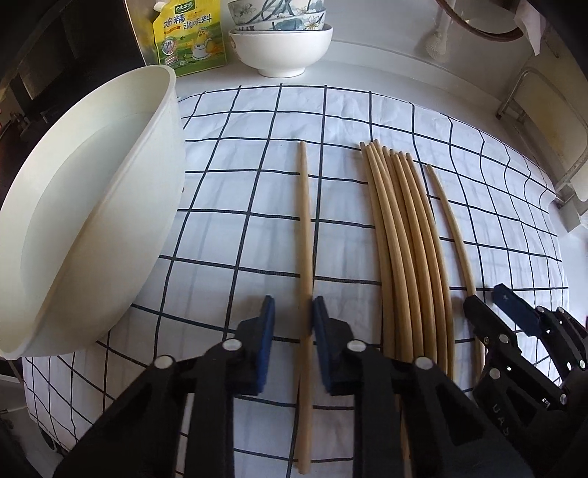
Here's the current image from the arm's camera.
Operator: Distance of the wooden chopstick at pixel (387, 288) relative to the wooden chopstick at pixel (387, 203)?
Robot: Around 6.1 cm
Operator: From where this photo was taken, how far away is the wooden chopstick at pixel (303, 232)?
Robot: Around 14.4 cm
